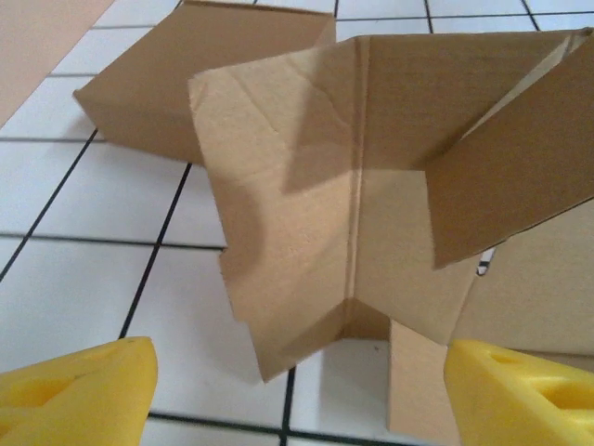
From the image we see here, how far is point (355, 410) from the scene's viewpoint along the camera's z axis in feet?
0.580

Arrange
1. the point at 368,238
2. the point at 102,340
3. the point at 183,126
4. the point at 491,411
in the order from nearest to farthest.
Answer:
1. the point at 491,411
2. the point at 368,238
3. the point at 102,340
4. the point at 183,126

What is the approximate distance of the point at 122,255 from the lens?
242mm

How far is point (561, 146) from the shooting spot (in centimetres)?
8.2

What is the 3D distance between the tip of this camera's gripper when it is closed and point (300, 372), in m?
0.105

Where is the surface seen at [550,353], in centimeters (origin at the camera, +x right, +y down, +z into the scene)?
(12.7, 6.4, 18.1)

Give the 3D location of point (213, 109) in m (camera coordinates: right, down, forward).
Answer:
(-0.021, -0.029, 0.093)

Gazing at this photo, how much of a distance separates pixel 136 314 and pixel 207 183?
10.5 cm

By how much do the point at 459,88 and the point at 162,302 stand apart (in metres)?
0.191

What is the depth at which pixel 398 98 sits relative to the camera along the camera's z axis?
4.25 inches

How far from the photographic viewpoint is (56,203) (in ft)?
0.904

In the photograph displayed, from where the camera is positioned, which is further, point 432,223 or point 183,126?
point 183,126

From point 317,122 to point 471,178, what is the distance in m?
0.047

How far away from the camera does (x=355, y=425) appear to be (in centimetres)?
17.3

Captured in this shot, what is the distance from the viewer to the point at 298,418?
17.7cm

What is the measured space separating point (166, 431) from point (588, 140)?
0.657 feet

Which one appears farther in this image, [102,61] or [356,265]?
[102,61]

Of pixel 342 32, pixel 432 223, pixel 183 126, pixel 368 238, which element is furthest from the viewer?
pixel 342 32

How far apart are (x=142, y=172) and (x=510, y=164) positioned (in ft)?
0.863

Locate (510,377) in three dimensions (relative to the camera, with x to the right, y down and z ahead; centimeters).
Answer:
(4.2, 2.9, 7.0)

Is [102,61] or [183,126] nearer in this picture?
[183,126]

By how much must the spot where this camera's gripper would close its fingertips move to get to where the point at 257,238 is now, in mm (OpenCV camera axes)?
(-14, -30, 29)

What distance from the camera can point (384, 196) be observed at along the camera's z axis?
0.134 m

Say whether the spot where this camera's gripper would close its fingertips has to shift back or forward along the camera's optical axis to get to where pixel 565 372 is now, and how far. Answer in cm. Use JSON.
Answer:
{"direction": "back", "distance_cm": 2.1}

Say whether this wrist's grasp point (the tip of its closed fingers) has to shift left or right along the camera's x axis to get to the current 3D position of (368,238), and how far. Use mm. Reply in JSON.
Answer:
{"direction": "right", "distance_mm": 28}

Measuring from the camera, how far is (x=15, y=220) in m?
0.269

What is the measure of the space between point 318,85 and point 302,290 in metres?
0.083
